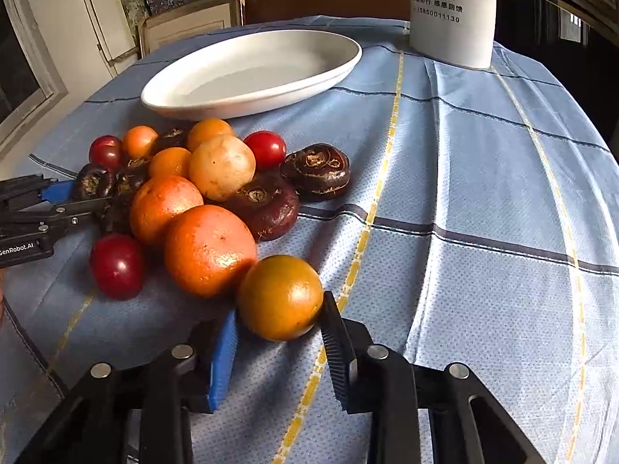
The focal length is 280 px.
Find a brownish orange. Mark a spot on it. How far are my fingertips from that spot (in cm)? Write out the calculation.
Where the fingertips would meet: pixel (283, 306), depth ≈ 12.9 cm
Brownish orange: pixel (280, 295), depth ≈ 9.8 cm
Ahead = object depth - fingertip depth = 9.8 - 12.9 = -3.1 cm
Right of the fingertips ≈ -0.1 cm
Down from the fingertips ≈ -1.3 cm
Straight-line distance = √(ahead² + right² + down²) = √((-3.1)² + (-0.1)² + (-1.3)²) = 3.4 cm
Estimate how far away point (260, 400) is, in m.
0.10
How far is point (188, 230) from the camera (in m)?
0.12
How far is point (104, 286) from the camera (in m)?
0.13
